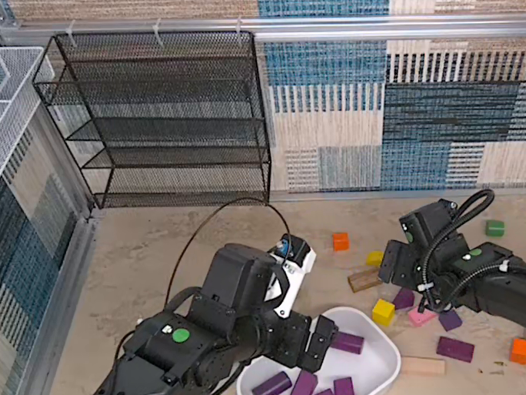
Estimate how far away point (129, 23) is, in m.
0.95
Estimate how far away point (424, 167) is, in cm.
122.9
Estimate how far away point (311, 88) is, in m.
1.08
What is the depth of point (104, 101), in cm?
108.8
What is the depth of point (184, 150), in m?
1.17
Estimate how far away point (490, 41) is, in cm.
101.1
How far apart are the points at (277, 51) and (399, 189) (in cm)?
41.3
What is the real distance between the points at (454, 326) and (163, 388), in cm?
63.6
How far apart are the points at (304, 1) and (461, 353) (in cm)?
63.4
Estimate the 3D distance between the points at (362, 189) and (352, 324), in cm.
38.9
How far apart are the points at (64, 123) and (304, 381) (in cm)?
67.3
